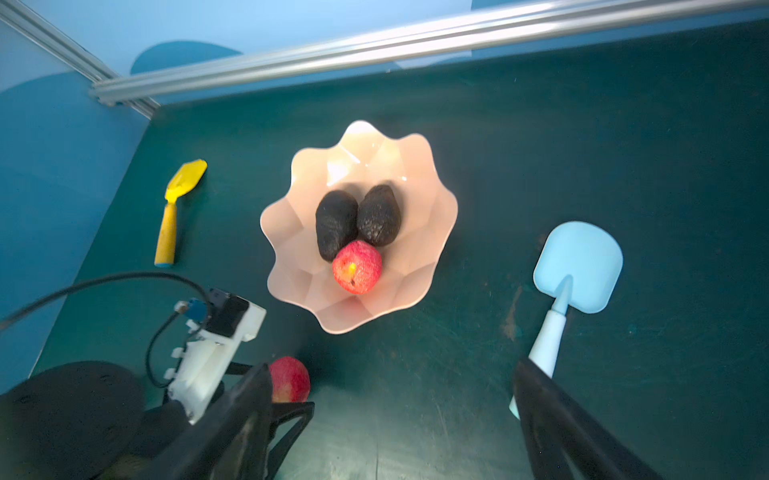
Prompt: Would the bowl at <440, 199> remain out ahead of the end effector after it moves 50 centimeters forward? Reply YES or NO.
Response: NO.

